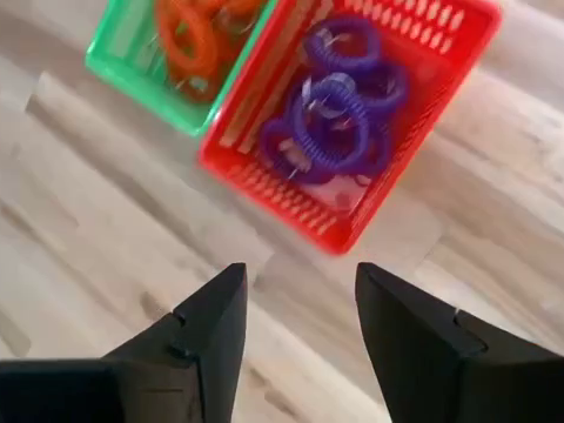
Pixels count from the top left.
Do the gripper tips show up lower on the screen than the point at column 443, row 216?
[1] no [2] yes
[2]
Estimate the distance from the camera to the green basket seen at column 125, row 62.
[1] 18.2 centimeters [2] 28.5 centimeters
[2]
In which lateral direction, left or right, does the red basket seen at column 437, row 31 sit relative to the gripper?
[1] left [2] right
[2]
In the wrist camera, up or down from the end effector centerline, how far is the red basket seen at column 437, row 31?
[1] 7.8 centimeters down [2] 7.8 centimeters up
[2]
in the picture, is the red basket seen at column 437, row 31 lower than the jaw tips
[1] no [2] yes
[1]
